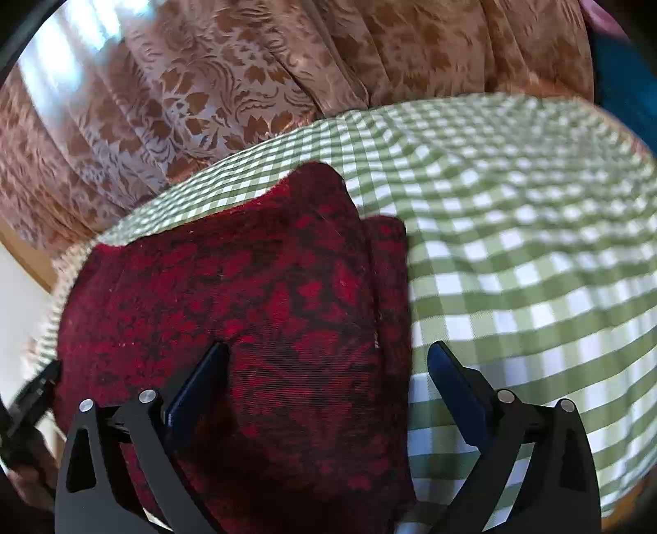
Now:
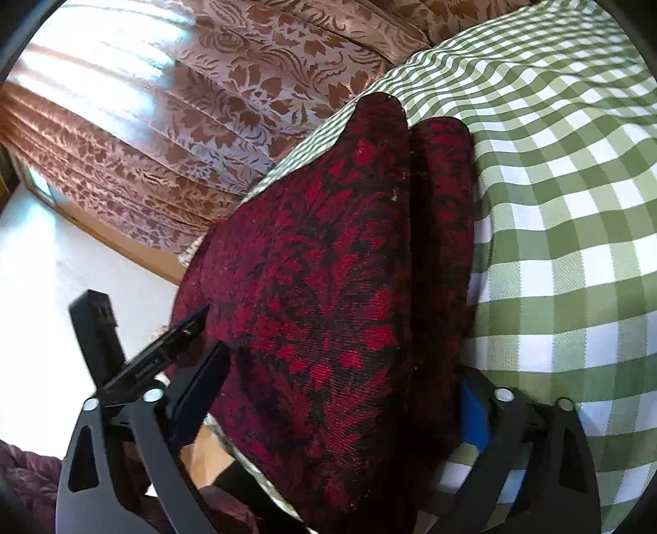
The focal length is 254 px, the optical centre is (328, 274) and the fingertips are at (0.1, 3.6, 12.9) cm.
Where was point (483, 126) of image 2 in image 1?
[418, 223]
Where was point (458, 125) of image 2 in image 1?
[401, 228]
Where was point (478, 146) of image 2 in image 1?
[415, 249]
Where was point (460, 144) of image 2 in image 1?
[401, 252]
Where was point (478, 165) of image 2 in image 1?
[411, 271]
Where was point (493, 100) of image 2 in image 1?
[428, 192]
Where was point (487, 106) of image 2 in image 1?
[421, 197]
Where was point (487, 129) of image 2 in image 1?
[421, 227]
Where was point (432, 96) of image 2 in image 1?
[364, 171]
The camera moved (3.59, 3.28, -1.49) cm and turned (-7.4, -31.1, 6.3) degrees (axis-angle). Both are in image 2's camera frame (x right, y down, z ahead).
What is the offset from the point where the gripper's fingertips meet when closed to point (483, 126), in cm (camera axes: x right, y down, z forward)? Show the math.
Match in image 1: (418, 223)
Lens distortion: too large to triangulate
Depth by eye: about 13.3 cm
Right of the camera: about 11.0 cm
Down from the camera: about -10.6 cm
Offset = (right, down, depth) - fingertips = (11.0, -10.6, 13.3) - (0.1, 3.6, 12.9) = (10.9, -14.2, 0.4) cm
Between the fingers? no
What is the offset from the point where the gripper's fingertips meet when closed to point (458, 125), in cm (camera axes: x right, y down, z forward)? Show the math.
Match in image 1: (401, 228)
Lens distortion: too large to triangulate
Depth by eye: about 11.6 cm
Right of the camera: about 7.6 cm
Down from the camera: about -8.7 cm
Offset = (right, down, depth) - fingertips = (7.6, -8.7, 11.6) - (0.1, 3.6, 12.9) = (7.5, -12.3, -1.3) cm
Between the fingers? no
